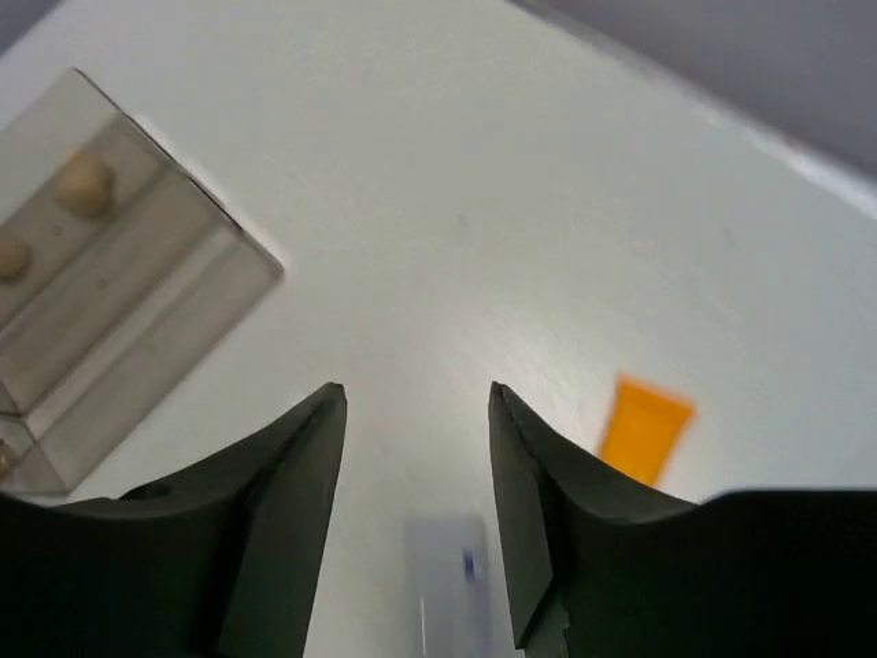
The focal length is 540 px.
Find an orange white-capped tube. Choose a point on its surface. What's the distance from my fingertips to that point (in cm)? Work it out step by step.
Where the fingertips would meet: at (416, 397), depth ≈ 14.9 cm
Orange white-capped tube: at (644, 432), depth ≈ 30.5 cm
Forward = object depth - fingertip depth = 30.5 - 14.9 = 15.6 cm
Right of the fingertips ≈ 12.4 cm
Down from the fingertips ≈ 3.8 cm
Straight-line distance = √(forward² + right² + down²) = √(15.6² + 12.4² + 3.8²) = 20.3 cm
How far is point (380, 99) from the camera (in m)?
0.43
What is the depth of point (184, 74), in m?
0.49
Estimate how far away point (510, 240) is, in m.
0.37
